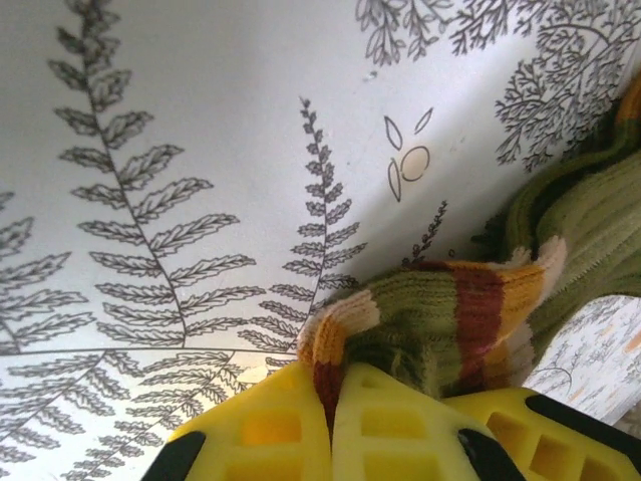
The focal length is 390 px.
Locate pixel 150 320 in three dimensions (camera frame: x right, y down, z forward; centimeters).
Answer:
(-2.9, 1.4, 6.7)

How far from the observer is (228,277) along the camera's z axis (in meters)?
0.070

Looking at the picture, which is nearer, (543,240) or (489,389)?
(543,240)

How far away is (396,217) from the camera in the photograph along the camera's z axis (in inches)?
3.26

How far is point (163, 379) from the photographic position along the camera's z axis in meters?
0.076

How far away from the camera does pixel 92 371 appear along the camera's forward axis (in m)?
0.067

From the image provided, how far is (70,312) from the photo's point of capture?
5.9 centimetres

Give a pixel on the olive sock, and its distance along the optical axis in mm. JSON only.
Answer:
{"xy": [431, 316], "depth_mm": 89}

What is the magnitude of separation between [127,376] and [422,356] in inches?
2.49

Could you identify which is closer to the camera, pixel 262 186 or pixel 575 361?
pixel 262 186

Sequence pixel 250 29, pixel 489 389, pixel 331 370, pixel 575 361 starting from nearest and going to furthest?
pixel 250 29 < pixel 331 370 < pixel 489 389 < pixel 575 361

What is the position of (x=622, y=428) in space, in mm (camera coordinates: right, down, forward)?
(435, 270, 552)

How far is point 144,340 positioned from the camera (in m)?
0.069

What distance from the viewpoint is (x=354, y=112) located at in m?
0.064

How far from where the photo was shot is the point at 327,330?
7.9cm

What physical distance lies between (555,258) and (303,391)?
68 millimetres

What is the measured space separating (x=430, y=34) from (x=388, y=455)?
0.066 m

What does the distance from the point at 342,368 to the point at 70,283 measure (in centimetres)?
5.3
